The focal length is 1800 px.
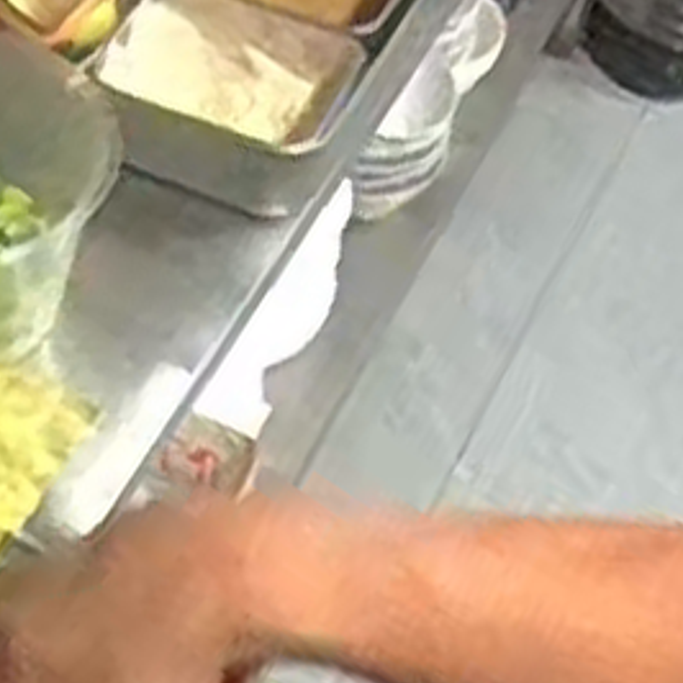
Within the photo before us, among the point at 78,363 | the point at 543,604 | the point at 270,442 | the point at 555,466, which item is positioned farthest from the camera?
the point at 555,466

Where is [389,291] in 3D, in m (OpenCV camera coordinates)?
(0.047, -0.050, 1.812)

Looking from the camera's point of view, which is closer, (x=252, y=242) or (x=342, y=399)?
(x=252, y=242)

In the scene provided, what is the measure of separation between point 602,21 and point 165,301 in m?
1.32

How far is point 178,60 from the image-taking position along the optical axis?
3.445 feet

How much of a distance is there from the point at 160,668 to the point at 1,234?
0.48m

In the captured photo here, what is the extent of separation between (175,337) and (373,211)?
32.43 inches

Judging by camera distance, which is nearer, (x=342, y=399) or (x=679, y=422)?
(x=342, y=399)

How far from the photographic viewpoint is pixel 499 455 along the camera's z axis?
198.9cm

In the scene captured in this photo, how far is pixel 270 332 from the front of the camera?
5.300ft

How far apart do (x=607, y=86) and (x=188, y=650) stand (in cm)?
183.1

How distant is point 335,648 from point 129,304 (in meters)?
0.50

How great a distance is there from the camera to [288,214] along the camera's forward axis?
988 mm

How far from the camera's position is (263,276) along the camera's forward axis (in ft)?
3.29

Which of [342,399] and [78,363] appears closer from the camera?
[78,363]

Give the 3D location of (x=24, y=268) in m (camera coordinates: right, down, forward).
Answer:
(-0.157, -0.036, 0.888)

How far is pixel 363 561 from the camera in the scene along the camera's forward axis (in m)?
0.48

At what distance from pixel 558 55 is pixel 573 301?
40.3cm

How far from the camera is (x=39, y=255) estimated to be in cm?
89.3

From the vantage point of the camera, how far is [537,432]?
198.5 centimetres

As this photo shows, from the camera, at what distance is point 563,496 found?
1982 millimetres

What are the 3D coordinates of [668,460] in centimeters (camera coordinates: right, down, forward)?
(35.1, 12.8, 200.3)

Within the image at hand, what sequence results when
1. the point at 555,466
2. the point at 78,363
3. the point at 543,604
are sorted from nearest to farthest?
the point at 543,604 → the point at 78,363 → the point at 555,466
